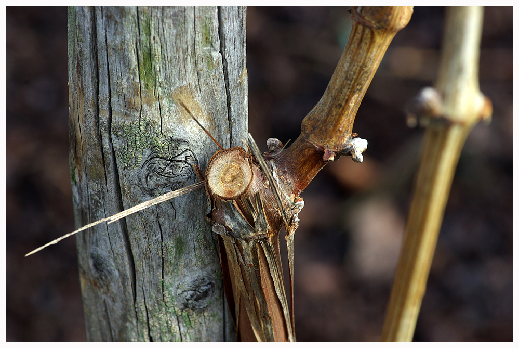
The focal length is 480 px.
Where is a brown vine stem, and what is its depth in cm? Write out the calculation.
Location: (436, 163)
Opposite edges: (397, 340), (473, 7)
Span in the image = √((473 - 397)² + (340 - 7)²) = 342 px
Real span ≈ 12.5 cm
Distance from the camera = focal length · real span / span in the image = 480 · 12.5 / 342 = 17.5 cm
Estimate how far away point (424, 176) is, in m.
0.178
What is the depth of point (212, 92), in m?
0.259
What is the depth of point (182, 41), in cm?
24.3
